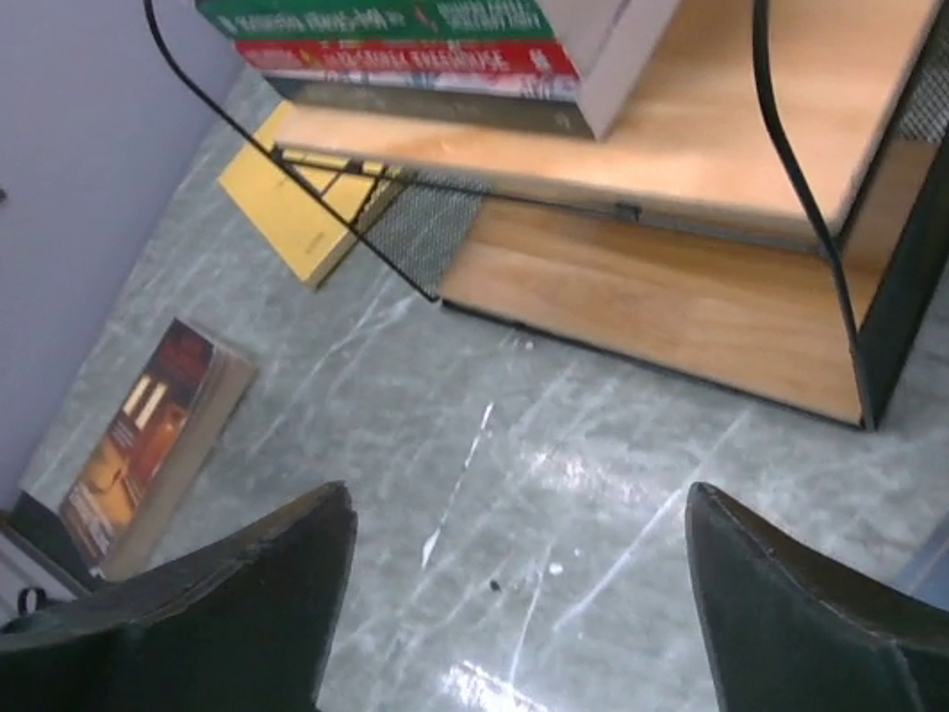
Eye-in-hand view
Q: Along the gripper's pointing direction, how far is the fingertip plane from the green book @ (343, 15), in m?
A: 0.198 m
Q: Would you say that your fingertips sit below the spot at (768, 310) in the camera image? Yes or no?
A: yes
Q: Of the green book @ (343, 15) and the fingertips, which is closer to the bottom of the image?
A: the fingertips
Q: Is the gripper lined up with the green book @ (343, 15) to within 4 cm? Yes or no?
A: no
